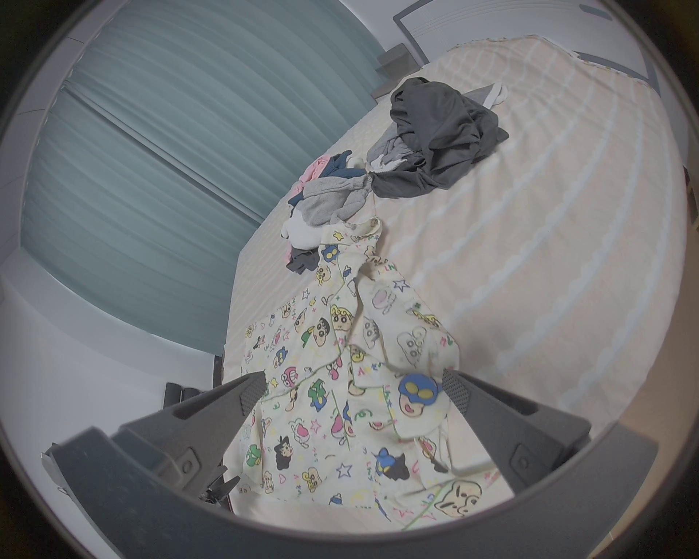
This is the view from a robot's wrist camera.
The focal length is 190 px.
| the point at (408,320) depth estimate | 220 mm. |
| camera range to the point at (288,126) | 1053 mm. |
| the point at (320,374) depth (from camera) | 291 mm. |
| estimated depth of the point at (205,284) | 1423 mm. |
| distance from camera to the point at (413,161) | 338 mm. |
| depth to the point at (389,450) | 153 mm. |
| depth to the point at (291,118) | 1030 mm. |
